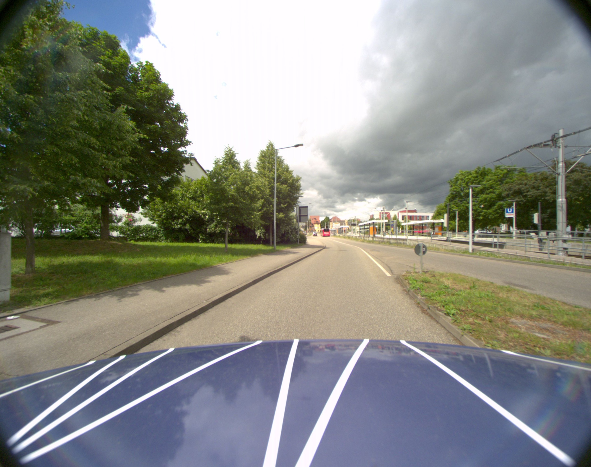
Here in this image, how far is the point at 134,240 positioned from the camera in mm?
19523

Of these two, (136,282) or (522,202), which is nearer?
(136,282)

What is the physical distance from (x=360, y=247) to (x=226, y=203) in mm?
14442

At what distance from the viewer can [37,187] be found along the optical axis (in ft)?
15.6

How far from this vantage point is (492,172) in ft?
112

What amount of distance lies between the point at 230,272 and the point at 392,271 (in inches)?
254

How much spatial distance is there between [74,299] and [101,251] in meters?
7.91

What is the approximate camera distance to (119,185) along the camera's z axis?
39.0ft

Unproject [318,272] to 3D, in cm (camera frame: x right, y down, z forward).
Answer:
(93, 153, 869)

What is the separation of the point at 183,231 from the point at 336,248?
15.8 m

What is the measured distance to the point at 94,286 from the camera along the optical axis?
552cm

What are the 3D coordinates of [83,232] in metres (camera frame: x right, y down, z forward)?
(-18.26, -0.30, 17.77)

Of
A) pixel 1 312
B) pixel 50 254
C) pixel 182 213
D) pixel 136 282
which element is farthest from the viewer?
pixel 182 213

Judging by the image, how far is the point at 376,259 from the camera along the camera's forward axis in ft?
39.9

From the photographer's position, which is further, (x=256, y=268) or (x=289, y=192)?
(x=289, y=192)

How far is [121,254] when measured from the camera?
10.5 m

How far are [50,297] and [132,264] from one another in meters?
3.72

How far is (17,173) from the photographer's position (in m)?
4.64

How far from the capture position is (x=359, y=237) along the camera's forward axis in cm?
4410

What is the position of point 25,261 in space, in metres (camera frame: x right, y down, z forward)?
(-6.97, 0.65, 5.33)

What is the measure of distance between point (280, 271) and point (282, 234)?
15952 mm

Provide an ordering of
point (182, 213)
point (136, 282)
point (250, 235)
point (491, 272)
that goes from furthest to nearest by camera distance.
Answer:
point (250, 235)
point (182, 213)
point (491, 272)
point (136, 282)

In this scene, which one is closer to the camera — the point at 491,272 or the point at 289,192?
the point at 491,272
